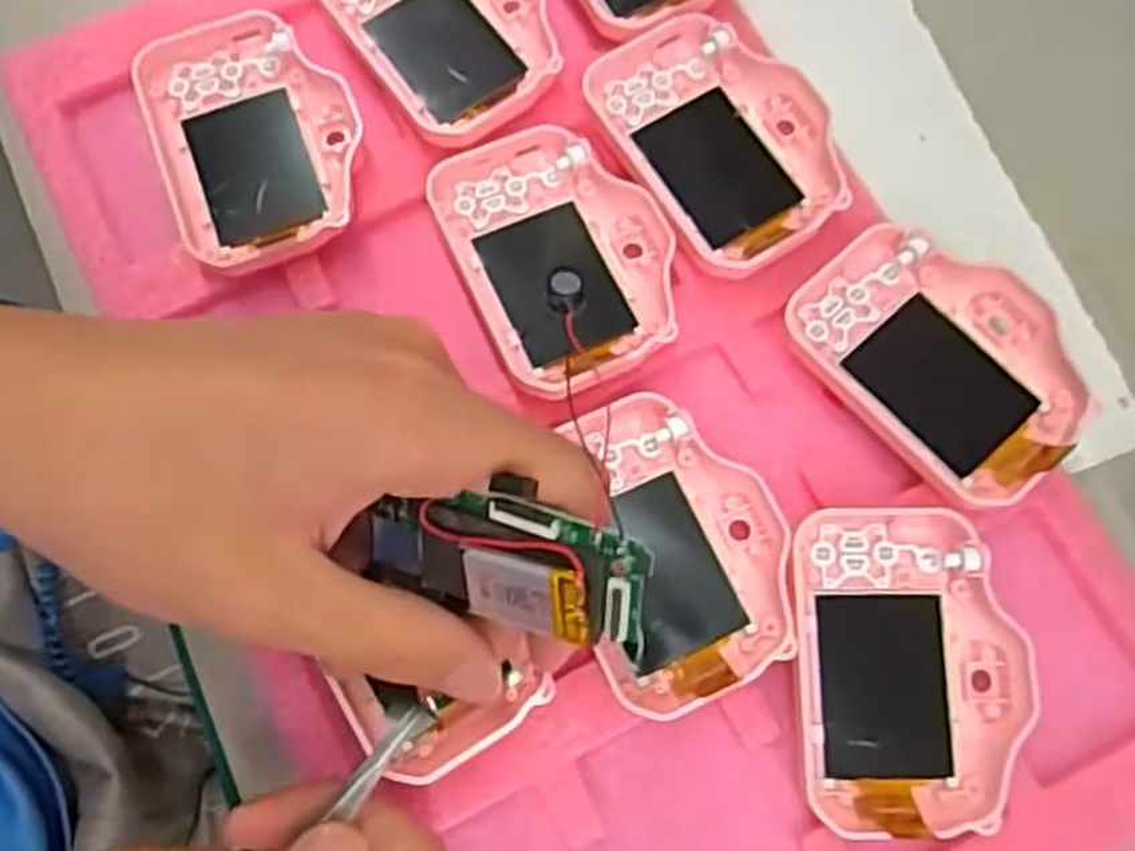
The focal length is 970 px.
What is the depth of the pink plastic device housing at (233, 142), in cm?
30.4
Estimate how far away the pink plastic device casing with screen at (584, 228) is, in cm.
29.5
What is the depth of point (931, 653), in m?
0.25
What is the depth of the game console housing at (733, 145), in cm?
30.6
